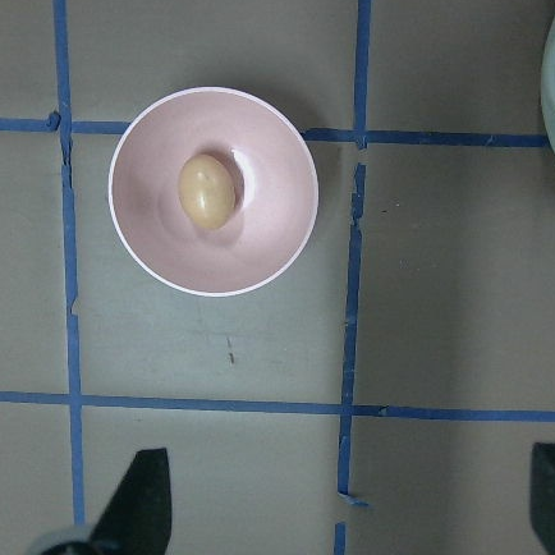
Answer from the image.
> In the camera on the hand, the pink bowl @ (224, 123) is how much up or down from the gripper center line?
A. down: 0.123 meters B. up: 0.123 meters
B
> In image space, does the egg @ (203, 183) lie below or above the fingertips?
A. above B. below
A
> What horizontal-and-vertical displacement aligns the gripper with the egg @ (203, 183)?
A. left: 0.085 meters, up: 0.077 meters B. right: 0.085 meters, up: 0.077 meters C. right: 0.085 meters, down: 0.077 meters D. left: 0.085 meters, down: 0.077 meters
A
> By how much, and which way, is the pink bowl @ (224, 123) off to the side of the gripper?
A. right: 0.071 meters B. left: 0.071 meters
B
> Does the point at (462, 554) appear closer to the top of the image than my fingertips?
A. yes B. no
B
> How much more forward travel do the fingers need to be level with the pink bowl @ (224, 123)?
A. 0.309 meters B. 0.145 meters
A
